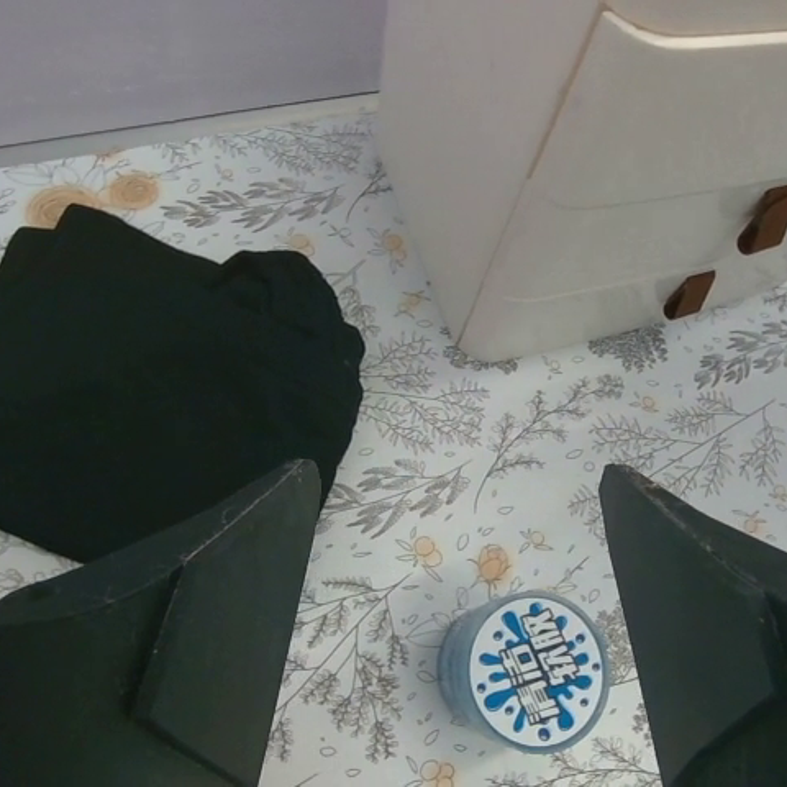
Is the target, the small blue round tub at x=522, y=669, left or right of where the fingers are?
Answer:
Confirmed: right.
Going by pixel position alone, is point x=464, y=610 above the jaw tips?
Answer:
No.
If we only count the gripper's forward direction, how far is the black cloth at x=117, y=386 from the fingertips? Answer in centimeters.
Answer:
Something like 13.2 centimeters.
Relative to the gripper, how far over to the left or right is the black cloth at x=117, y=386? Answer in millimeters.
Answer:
178 millimeters to the left, approximately.
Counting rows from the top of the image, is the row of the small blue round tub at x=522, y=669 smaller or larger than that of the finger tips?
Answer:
The row number is larger for the small blue round tub at x=522, y=669.
